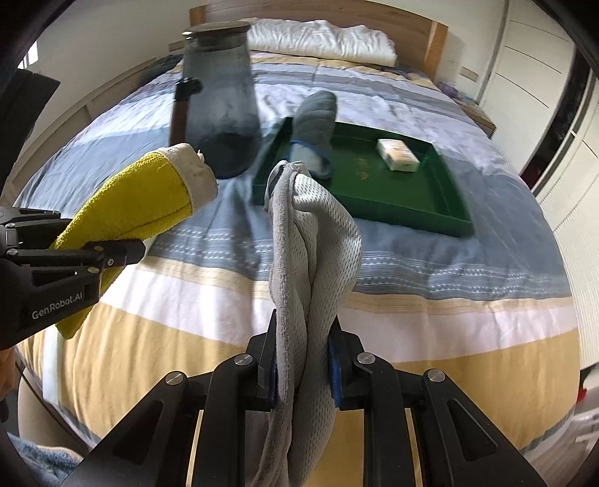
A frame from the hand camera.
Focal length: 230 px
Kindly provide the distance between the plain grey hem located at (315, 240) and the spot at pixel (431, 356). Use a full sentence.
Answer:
The distance of the plain grey hem located at (315, 240) from the spot at pixel (431, 356) is about 0.224 m.
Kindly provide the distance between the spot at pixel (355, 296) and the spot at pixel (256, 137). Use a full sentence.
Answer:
The distance of the spot at pixel (355, 296) from the spot at pixel (256, 137) is about 0.330 m.
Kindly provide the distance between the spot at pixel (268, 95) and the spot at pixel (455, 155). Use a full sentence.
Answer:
The distance of the spot at pixel (268, 95) from the spot at pixel (455, 155) is about 0.561 m.
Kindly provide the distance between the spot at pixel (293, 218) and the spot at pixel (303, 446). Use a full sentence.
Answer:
The distance of the spot at pixel (293, 218) from the spot at pixel (303, 446) is about 0.109 m.
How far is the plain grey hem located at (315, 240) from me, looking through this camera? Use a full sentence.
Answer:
The distance from the camera to the plain grey hem located at (315, 240) is 0.116 m.
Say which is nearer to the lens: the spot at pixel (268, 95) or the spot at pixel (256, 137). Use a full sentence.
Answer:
Measured from the camera, the closer of the spot at pixel (268, 95) and the spot at pixel (256, 137) is the spot at pixel (256, 137).
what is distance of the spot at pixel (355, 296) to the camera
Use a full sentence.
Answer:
The photo places the spot at pixel (355, 296) at a depth of 0.272 m.
